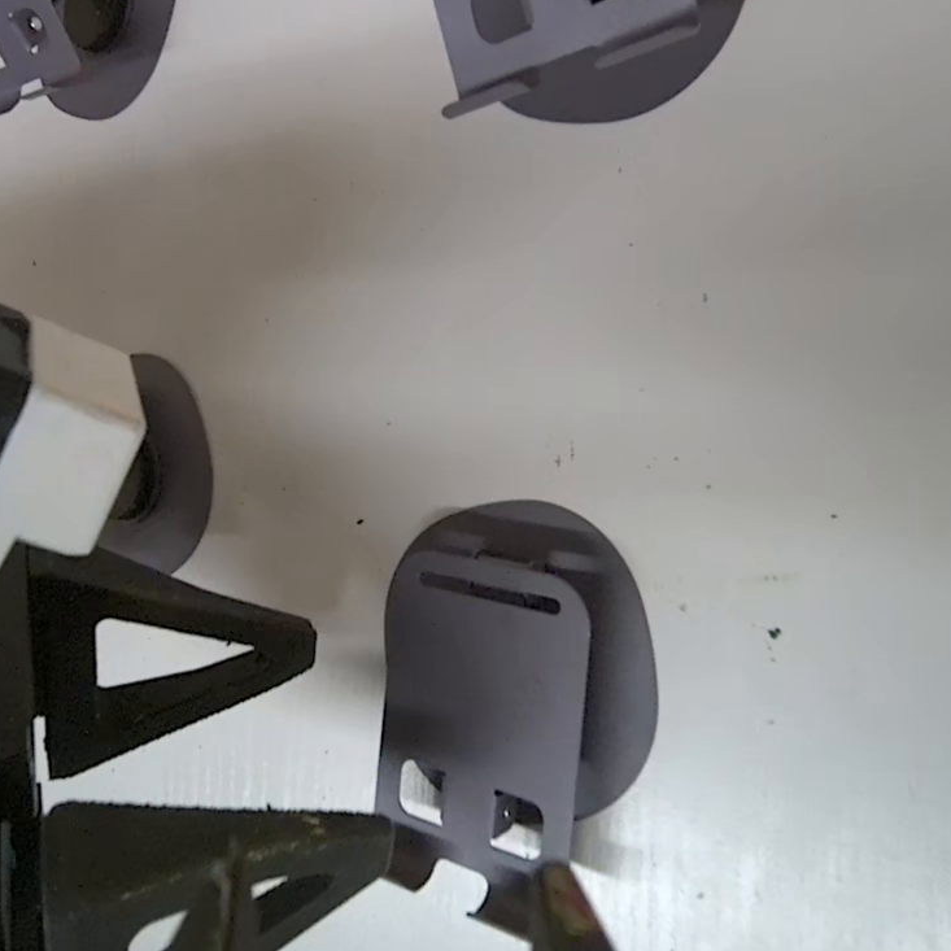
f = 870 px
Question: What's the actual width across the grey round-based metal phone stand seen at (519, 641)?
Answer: 7 cm

